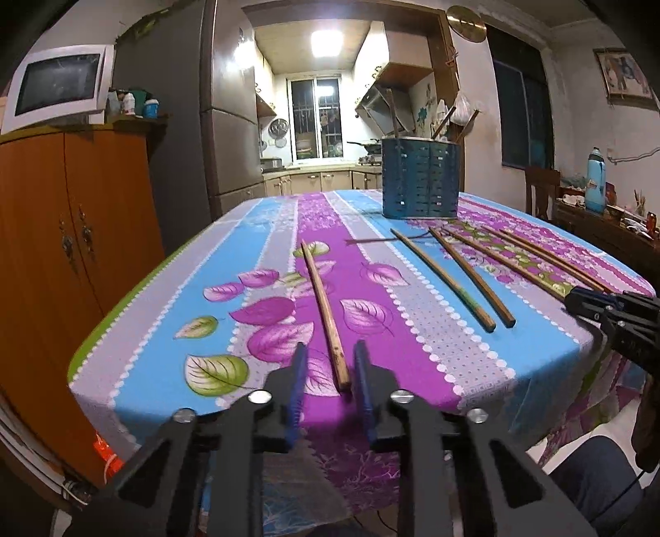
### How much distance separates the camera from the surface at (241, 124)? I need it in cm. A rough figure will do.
98

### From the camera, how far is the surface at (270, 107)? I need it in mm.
2542

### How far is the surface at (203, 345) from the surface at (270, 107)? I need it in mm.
3299

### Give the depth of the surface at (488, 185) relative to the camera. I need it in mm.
1481

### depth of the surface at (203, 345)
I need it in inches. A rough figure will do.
6

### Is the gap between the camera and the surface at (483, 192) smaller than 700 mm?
no

